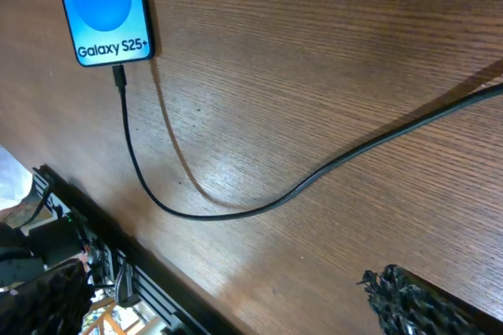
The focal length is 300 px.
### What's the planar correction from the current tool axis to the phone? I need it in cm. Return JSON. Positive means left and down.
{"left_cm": 11.7, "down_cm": -7.7}

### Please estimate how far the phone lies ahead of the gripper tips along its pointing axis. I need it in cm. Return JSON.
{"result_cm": 23.1}

